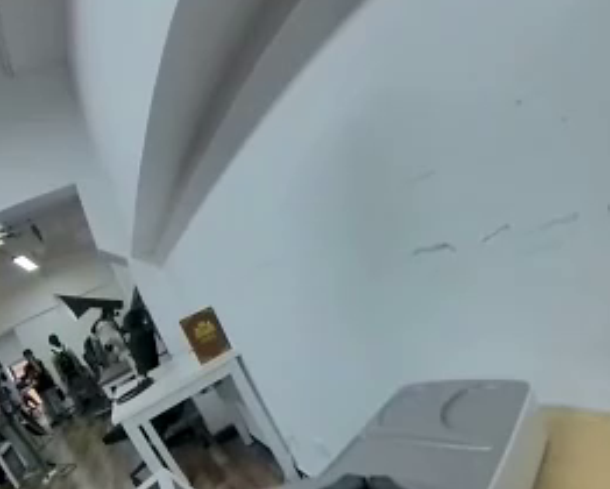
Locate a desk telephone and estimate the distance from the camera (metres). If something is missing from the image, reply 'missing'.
missing
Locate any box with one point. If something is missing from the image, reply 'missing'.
x=434, y=434
